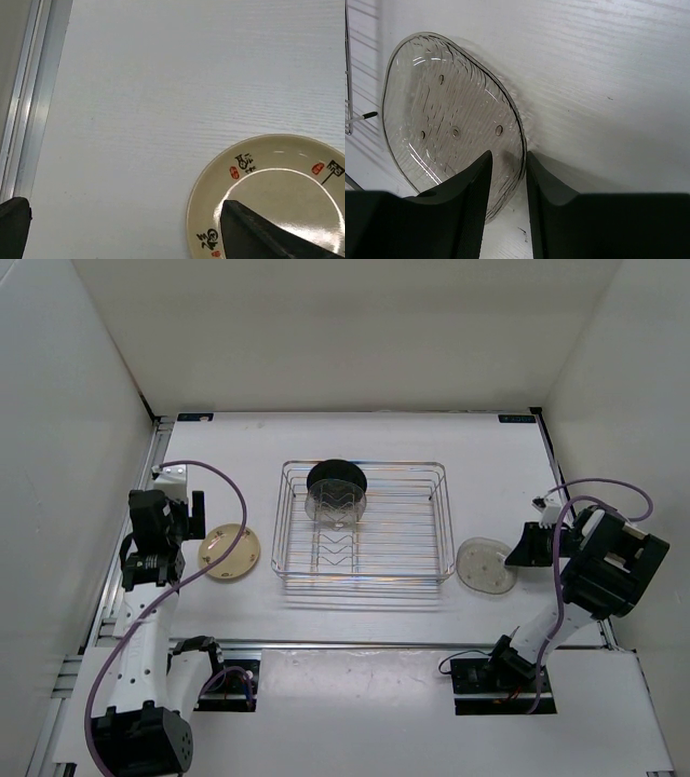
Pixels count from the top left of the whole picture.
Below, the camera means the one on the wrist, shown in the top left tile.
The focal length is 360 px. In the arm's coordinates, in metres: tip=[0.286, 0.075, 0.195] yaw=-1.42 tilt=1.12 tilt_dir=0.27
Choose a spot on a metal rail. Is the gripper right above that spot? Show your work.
Metal rail: pixel (37, 80)
Where the gripper would land: (181, 230)
Gap right in the image ~ -0.173 m
Gap up in the image ~ 0.180 m
Image right, in the arm's axes = (cos(yaw), sin(yaw)) = (cos(-1.42), sin(-1.42)) = (0.150, -0.989)
Image up, in the arm's axes = (-sin(yaw), cos(yaw)) = (0.989, 0.150)
Move = gap right * image right + gap up * image up = -0.173 * (0.150, -0.989) + 0.180 * (0.989, 0.150) = (0.152, 0.198) m
Target = tip + move = (0.286, 0.075) + (0.152, 0.198) = (0.438, 0.273) m
Distance to move = sqrt(0.152**2 + 0.198**2) = 0.250 m
Lined up (within 0.02 m)? 0.250 >= 0.02, so no
